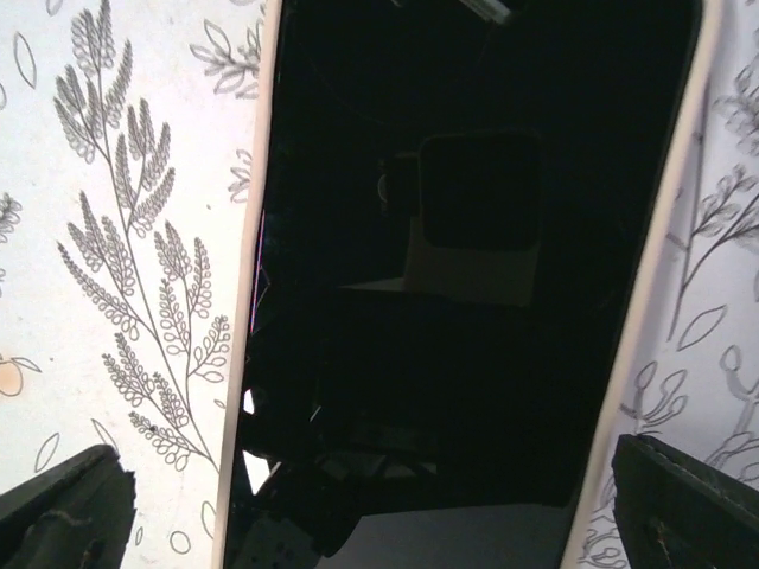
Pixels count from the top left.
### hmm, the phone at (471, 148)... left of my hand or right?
right

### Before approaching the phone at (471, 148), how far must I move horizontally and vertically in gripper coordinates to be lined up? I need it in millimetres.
right 18 millimetres, up 54 millimetres

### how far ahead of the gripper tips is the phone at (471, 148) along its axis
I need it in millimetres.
~31 millimetres

